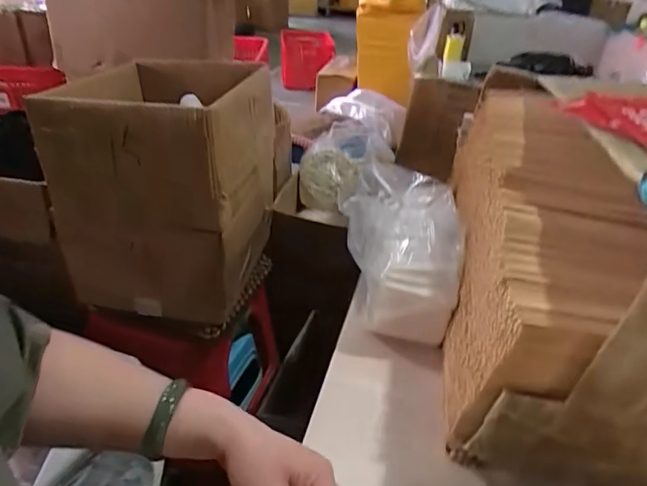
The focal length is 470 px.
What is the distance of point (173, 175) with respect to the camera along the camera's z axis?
66.3 centimetres

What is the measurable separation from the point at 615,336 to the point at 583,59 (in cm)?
169.5

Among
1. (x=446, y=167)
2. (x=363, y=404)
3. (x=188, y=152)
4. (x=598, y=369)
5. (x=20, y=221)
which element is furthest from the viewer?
(x=446, y=167)

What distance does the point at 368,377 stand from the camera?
58.1 cm

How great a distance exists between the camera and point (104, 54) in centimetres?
127.0

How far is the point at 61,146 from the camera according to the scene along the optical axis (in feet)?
2.297

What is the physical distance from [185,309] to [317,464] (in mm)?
489

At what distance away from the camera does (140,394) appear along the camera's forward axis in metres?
0.407

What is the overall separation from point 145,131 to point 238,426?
1.423 feet

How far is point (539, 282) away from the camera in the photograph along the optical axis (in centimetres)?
40.8

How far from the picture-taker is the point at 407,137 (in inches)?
38.39

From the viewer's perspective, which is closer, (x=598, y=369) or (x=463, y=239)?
(x=598, y=369)

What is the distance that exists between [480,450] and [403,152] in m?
0.696

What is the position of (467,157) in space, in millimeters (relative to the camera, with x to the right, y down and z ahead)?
(210, -125, 681)

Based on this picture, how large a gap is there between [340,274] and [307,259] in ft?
0.286

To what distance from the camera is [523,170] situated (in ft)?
1.798

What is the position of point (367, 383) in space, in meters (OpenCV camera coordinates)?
(0.054, 0.173, 0.575)

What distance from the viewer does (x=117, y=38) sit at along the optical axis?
122.5 cm

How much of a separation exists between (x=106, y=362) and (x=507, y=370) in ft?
1.143

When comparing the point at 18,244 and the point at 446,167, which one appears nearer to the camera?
the point at 18,244

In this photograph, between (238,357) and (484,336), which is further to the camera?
(238,357)

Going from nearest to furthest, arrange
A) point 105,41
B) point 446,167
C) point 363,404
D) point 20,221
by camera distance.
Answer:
1. point 363,404
2. point 20,221
3. point 446,167
4. point 105,41

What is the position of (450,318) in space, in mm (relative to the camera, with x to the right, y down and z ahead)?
(156, 93, 571)
